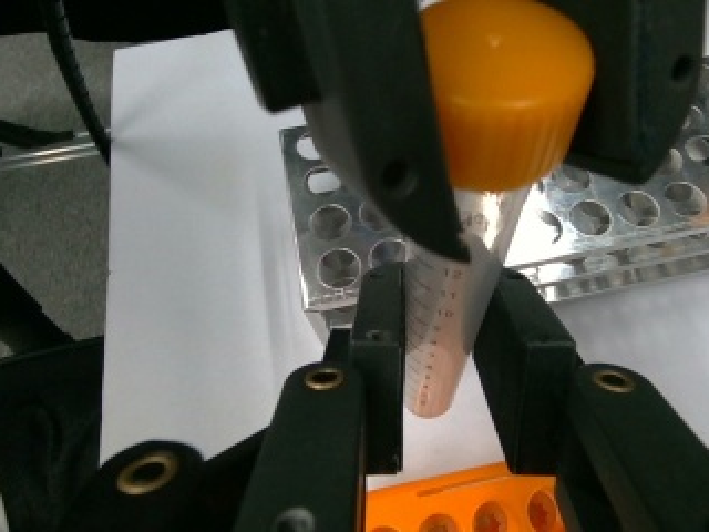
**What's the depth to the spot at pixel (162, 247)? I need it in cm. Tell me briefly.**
Close to 31.4 centimeters.

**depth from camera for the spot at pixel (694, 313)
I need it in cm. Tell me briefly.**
I'd estimate 26.0 centimeters.

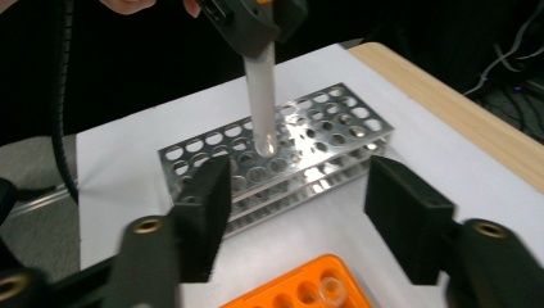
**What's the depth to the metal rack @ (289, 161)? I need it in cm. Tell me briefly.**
Close to 28.7 centimeters.

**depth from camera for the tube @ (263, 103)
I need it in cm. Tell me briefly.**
I'd estimate 15.9 centimeters.

